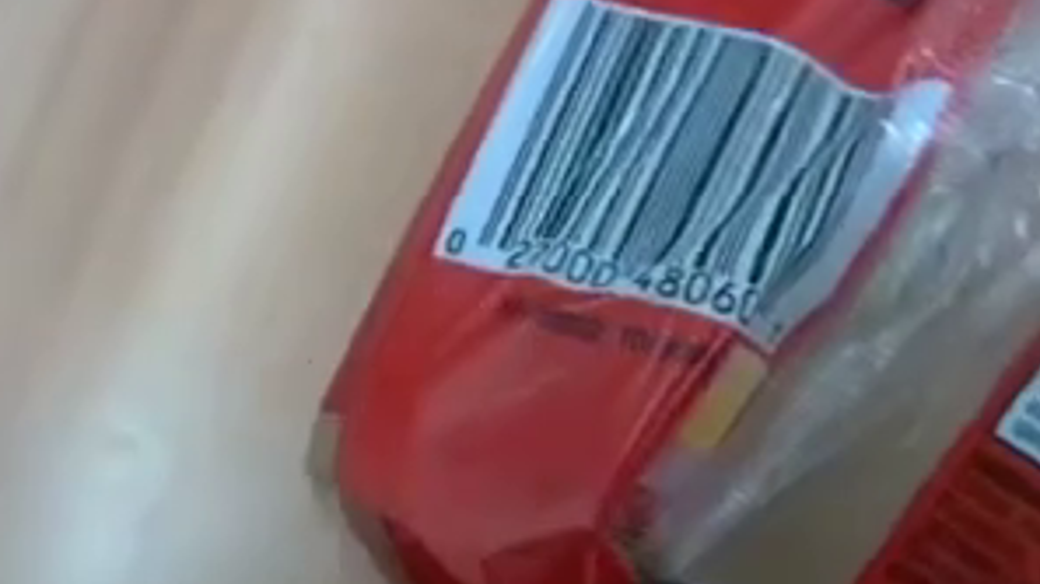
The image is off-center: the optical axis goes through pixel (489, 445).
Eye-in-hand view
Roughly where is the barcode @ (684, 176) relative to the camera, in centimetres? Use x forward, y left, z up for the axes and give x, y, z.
(10.6, -1.8, 2.5)

